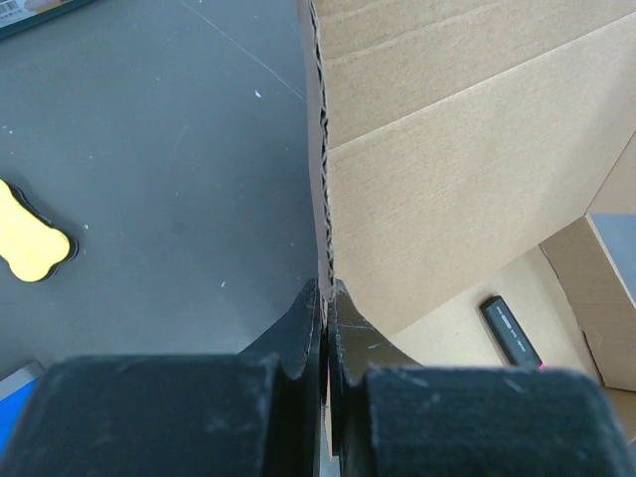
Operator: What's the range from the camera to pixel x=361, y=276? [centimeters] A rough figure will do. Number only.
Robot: 19
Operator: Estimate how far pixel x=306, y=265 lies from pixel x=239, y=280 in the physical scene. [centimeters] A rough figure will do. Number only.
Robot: 6
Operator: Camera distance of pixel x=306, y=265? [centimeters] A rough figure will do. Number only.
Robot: 32
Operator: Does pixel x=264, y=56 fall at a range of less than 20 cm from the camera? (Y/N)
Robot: N
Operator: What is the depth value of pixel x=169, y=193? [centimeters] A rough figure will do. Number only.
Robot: 30
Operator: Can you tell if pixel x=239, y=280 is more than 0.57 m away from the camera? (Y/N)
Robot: N
